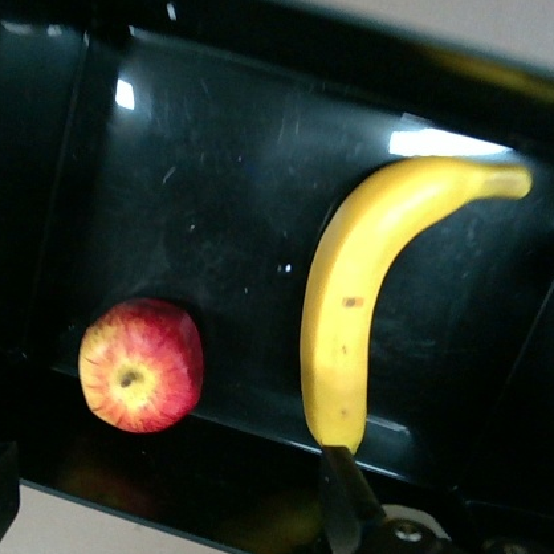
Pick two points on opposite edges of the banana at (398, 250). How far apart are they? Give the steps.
Physical size ≈ 15.1 cm
Edge pixels: (302, 395), (460, 159)
Apparent size = sqrt((460 - 302)^2 + (395 - 159)^2) = 284 px
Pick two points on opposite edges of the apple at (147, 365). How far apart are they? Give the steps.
Physical size ≈ 6.6 cm
Edge pixels: (78, 365), (203, 365)
Apparent size = 203 - 78 = 125 px
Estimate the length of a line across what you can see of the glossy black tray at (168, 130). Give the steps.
Physical size ≈ 24.1 cm
Edge pixels: (232, 548), (351, 21)
Apparent size = sqrt((351 - 232)^2 + (548 - 21)^2) = 540 px
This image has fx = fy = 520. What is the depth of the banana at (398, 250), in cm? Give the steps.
Distance from the camera = focal length * physical size / apparent size = 520 * 15.1 / 284 = 27.6 cm
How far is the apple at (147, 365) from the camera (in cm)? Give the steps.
Distance from the camera = focal length * physical size / apparent size = 520 * 6.6 / 125 = 27.5 cm
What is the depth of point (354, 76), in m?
0.259
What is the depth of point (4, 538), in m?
0.387
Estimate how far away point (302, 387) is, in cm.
29.9
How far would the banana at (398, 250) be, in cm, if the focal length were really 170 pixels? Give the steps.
Distance from the camera = focal length * physical size / apparent size = 170 * 15.1 / 284 = 9.0 cm
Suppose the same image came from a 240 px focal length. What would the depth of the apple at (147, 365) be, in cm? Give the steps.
Distance from the camera = focal length * physical size / apparent size = 240 * 6.6 / 125 = 12.7 cm
